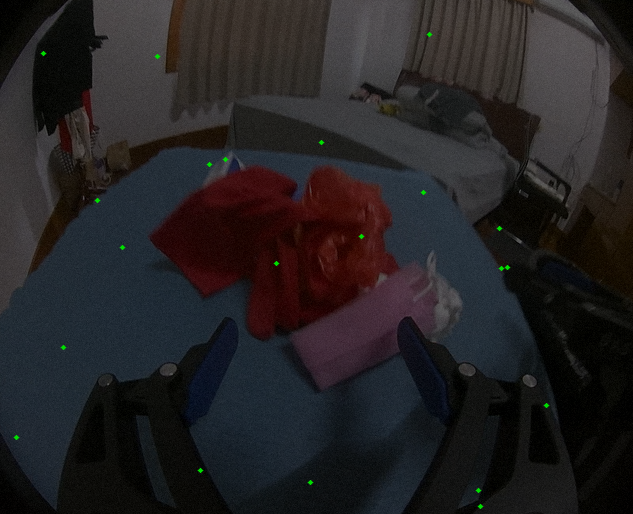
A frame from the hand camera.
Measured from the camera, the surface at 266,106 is 1309 millimetres away.
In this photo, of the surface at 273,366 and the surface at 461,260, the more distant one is the surface at 461,260.
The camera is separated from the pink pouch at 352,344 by 125 millimetres.
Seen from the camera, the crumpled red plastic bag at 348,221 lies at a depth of 141 millimetres.
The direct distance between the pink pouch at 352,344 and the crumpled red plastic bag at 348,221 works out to 70 millimetres.
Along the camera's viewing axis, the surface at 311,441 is 105 millimetres out.
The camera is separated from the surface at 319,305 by 147 millimetres.
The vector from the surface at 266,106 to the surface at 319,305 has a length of 1578 millimetres.
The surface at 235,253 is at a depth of 171 millimetres.
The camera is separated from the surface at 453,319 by 147 millimetres.
